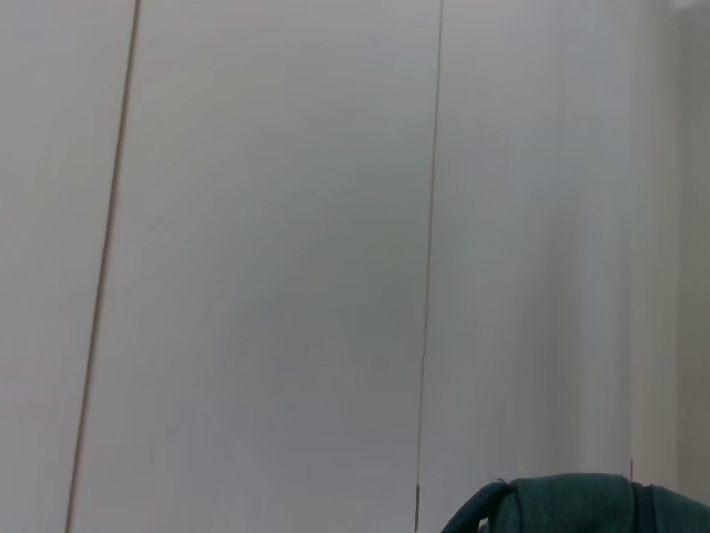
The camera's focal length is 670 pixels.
So how far away from us is the point at (484, 213) in this picture in inches? Just the number.
33.3
Seen from the camera, which is farther off, the point at (432, 184) or the point at (343, 283)?
point at (432, 184)
Find the distance between the point at (233, 282) and the camera. (in inches) Just the number.
20.0
